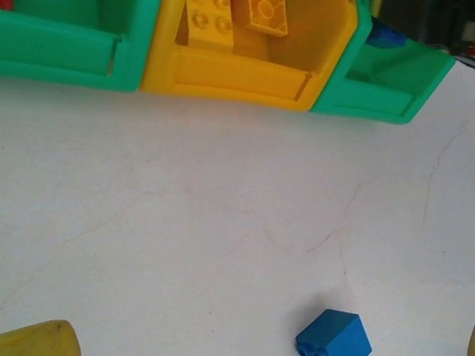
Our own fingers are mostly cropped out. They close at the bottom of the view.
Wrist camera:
How far are the pincers' tips from the loose blue brick?
Roughly 7.5 inches.
